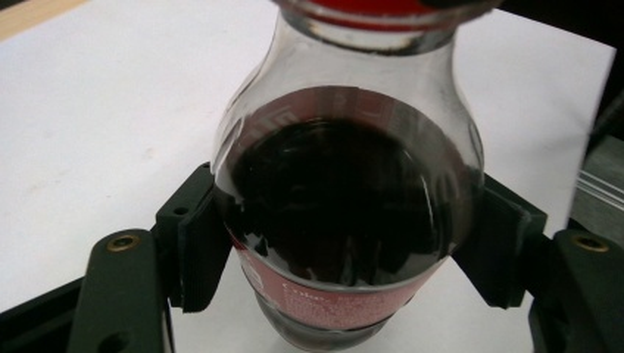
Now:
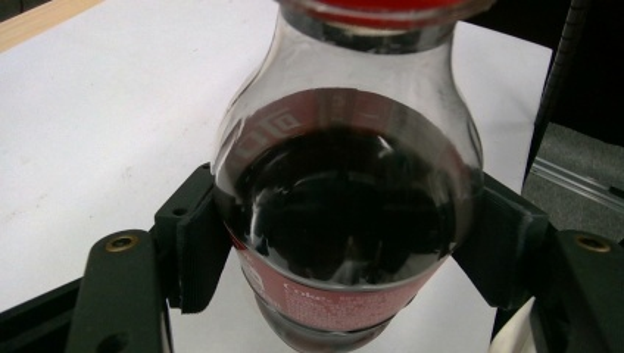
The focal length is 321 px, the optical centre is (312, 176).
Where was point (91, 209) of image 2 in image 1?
[106, 193]
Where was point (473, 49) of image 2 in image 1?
[521, 45]
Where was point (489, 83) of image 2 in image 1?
[538, 83]
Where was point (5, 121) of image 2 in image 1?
[29, 97]
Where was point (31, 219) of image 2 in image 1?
[46, 199]
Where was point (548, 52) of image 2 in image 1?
[610, 50]
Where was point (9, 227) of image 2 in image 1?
[25, 205]
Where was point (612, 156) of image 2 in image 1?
out of view
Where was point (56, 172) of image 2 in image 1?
[74, 152]
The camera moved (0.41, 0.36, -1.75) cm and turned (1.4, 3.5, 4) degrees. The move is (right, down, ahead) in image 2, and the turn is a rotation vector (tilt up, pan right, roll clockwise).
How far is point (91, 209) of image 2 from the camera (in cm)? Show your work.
Same point in image 1: (106, 193)
Lens distortion: small
With the camera's turn undone = (106, 193) rotated by (-1.4, -3.5, -4) degrees = (79, 217)
Shift in x = 79 − 91 = -12 px
Pixels from centre = 79 − 312 = -233 px
Depth = (focal length × move right − pixels from centre × move ahead) ÷ shift = (321 × 0.41 − (-233) × (-1.75)) ÷ (-12) = (131.61 − 407.75) ÷ (-12) = -276.14 ÷ (-12) = 23.0 cm
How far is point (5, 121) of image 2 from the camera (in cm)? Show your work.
Same point in image 1: (29, 97)
Lens distortion: small
With the camera's turn undone = (29, 97) rotated by (-1.4, -3.5, -4) degrees = (-11, 123)
Shift in x = -11 − 5 = -16 px
Pixels from centre = -11 − 312 = -323 px
Depth = (focal length × move right − pixels from centre × move ahead) ÷ shift = (321 × 0.41 − (-323) × (-1.75)) ÷ (-16) = (131.61 − 565.25) ÷ (-16) = -433.64 ÷ (-16) = 27.1 cm
